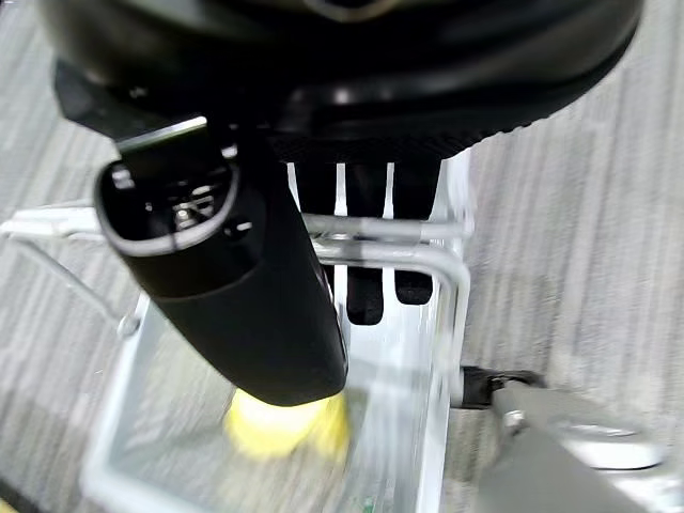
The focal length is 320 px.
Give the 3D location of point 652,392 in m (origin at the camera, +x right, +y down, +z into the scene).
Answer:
(0.502, 0.205, 0.515)

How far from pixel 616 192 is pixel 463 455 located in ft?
1.811

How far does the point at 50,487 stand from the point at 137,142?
1135 mm

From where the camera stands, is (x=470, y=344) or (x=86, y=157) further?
(x=86, y=157)

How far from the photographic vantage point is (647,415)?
51.0 centimetres

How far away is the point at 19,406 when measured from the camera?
33.69 inches

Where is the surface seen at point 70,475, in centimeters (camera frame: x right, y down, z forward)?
(-65.1, 50.0, 76.0)

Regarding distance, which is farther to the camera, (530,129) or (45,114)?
(45,114)

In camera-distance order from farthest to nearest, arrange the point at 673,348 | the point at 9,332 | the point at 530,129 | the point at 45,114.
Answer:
the point at 45,114 → the point at 9,332 → the point at 530,129 → the point at 673,348

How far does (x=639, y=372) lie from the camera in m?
0.526

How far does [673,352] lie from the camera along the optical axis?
1.703 feet

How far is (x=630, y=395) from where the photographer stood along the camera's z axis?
52.2 cm

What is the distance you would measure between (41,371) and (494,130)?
1.206m

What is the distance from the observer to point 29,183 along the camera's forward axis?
3.486ft

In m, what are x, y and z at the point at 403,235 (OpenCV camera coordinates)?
(0.020, -0.010, 0.104)

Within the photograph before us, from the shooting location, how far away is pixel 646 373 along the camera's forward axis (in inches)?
20.59

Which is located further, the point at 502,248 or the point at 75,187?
the point at 75,187

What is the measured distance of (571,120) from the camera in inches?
25.52

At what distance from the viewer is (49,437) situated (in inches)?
31.65

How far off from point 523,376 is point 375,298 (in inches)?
22.04

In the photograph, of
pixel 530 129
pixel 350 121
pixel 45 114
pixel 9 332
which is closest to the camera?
pixel 350 121

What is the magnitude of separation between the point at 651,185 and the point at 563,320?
0.297 meters

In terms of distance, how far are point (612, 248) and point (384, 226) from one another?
66.7 cm
